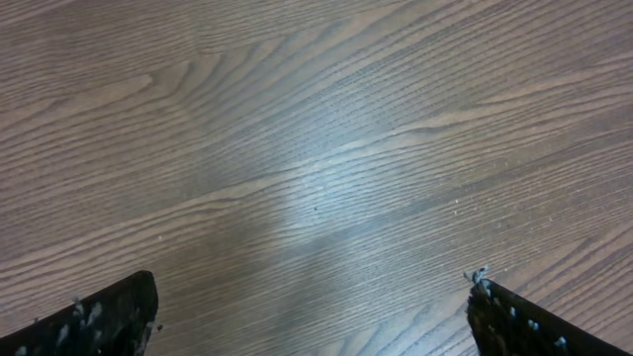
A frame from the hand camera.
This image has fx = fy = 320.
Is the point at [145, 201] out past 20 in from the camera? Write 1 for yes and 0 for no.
0
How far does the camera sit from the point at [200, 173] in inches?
11 in
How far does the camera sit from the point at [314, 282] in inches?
11 in
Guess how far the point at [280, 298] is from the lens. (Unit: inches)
11 in
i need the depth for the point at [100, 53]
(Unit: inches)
11 in
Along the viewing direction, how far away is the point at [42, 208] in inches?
11 in
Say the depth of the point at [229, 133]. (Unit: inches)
12 in
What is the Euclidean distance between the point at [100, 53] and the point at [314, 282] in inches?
11 in
